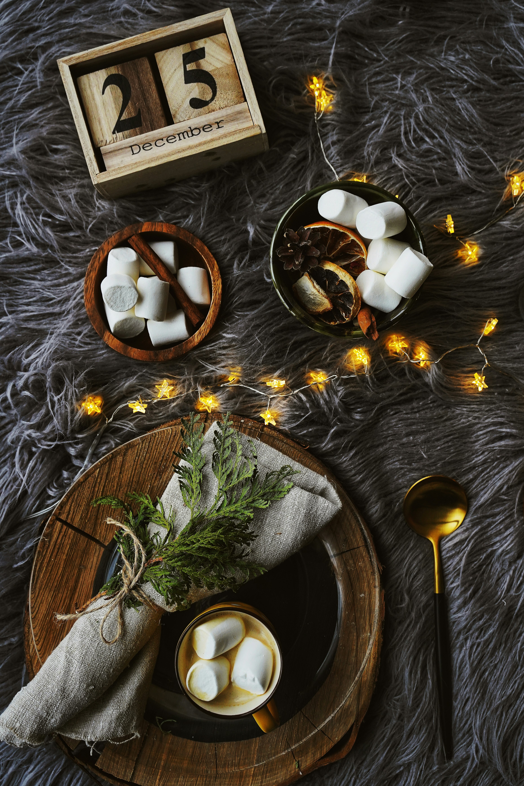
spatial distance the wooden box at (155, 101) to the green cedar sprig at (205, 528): 12 inches
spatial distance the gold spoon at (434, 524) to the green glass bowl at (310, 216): 10 inches
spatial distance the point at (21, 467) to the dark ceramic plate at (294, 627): 9 inches
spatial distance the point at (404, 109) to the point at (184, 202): 7 inches
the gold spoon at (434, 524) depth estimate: 19 inches
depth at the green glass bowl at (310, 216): 18 inches
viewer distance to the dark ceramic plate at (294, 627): 18 inches
